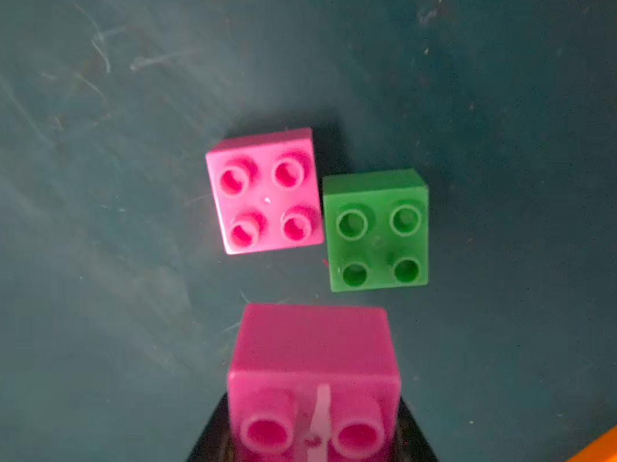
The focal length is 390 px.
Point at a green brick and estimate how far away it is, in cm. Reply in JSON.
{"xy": [374, 205], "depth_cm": 12.2}
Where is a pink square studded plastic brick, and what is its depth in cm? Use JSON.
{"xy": [312, 380], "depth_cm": 7.3}
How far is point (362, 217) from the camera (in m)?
0.119
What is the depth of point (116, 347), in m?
0.160
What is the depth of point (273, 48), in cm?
12.7
